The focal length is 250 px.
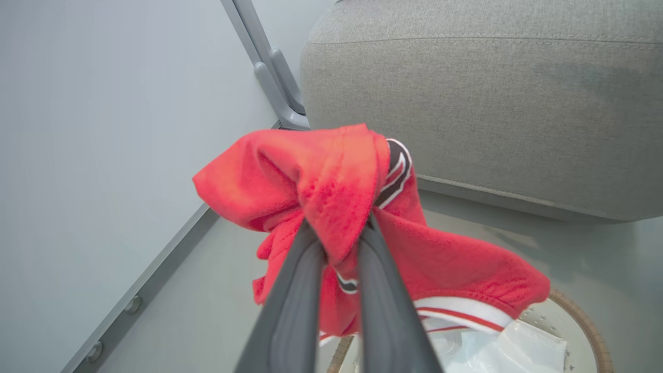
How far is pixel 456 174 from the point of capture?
1.268ft

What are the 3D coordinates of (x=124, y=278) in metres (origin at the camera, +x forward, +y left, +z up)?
(0.461, 0.397, -0.193)

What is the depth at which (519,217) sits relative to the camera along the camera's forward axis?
1.485ft

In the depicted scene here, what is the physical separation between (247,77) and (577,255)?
0.739 metres

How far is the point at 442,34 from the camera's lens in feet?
0.950

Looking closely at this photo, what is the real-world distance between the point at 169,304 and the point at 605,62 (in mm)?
774

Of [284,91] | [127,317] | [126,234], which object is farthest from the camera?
[284,91]

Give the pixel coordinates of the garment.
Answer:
(311, 166)

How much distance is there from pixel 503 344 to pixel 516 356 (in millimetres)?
17

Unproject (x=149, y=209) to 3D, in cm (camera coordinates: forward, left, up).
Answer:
(47.7, 35.4, -6.0)

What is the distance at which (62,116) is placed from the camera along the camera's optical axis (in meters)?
0.346

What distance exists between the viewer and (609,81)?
0.228 metres

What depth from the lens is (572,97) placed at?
0.247 metres

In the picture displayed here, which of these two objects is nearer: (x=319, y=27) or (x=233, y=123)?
(x=319, y=27)

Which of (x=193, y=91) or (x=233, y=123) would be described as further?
(x=233, y=123)

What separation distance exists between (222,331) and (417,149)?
1.551 feet

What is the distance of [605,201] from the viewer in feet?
0.992

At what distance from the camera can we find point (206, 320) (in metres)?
0.476
